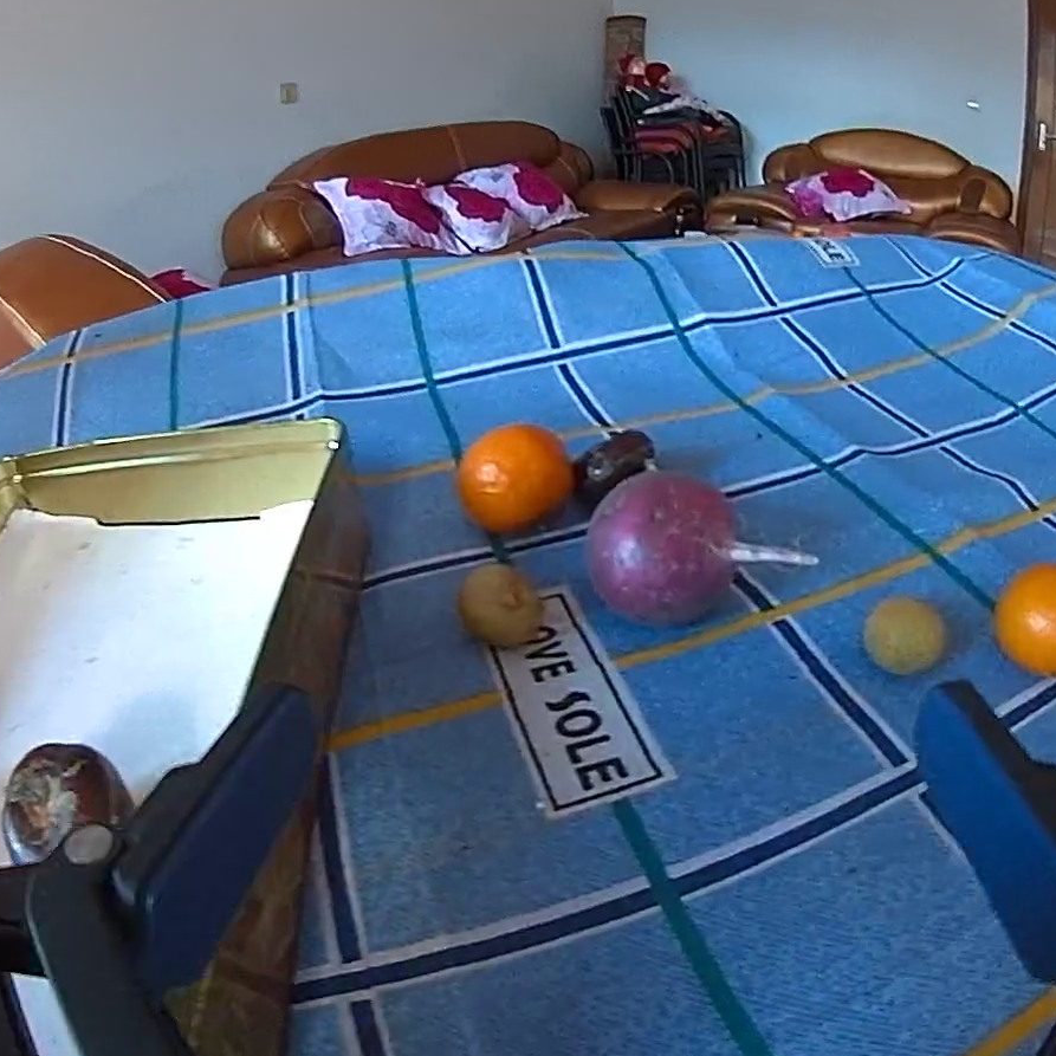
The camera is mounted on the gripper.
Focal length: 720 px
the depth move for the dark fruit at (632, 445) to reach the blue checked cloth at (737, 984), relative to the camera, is closer
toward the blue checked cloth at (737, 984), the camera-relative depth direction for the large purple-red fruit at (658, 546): closer
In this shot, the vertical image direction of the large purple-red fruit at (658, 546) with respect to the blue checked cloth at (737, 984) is up.
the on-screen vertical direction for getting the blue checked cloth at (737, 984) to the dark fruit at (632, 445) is up
